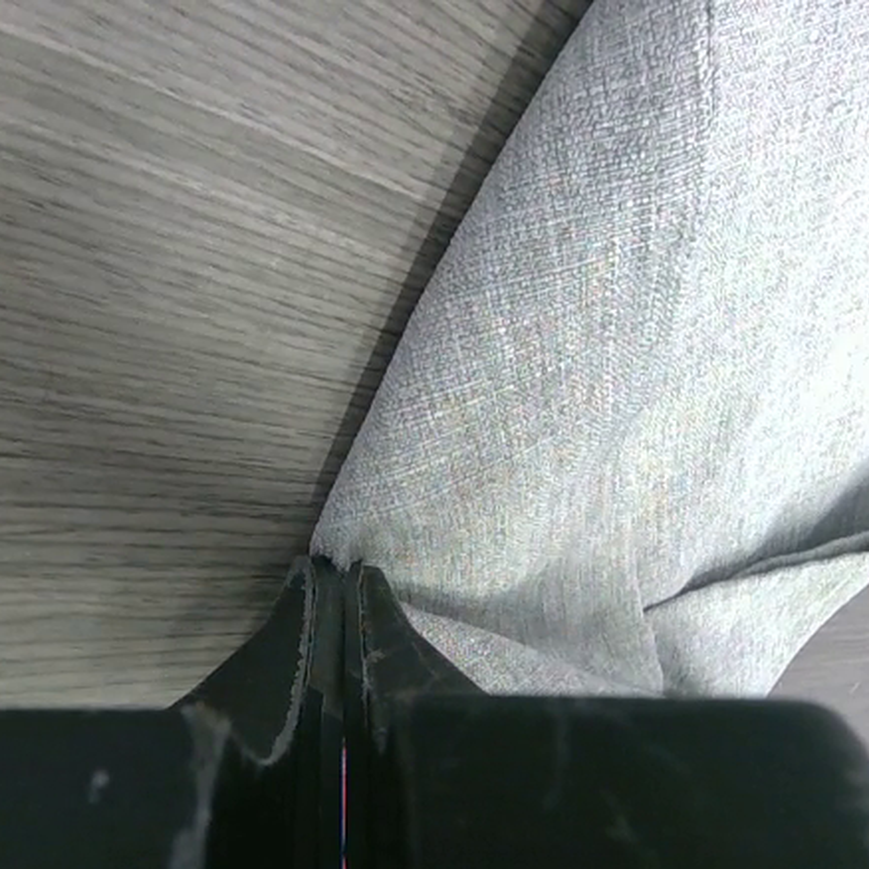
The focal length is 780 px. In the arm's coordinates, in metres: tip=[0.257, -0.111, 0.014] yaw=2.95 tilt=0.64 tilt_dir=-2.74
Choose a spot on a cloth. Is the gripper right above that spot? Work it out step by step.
Cloth: pixel (653, 437)
Spot straight below the gripper: (330, 566)
Gap right in the image ≈ 0.090 m
Gap up in the image ≈ 0.004 m
Image right, in the arm's axes = (cos(yaw), sin(yaw)) = (cos(2.95), sin(2.95)) = (-0.982, 0.190)
Image up, in the arm's axes = (-sin(yaw), cos(yaw)) = (-0.190, -0.982)
Move = gap right × image right + gap up × image up = 0.090 × (-0.982, 0.190) + 0.004 × (-0.190, -0.982) = (-0.089, 0.013) m
Target = tip + move = (0.257, -0.111) + (-0.089, 0.013) = (0.168, -0.098) m
Distance to move = √((-0.089)² + 0.013²) = 0.090 m
Lined up (within 0.02 m)? 0.090 ≥ 0.02, so no
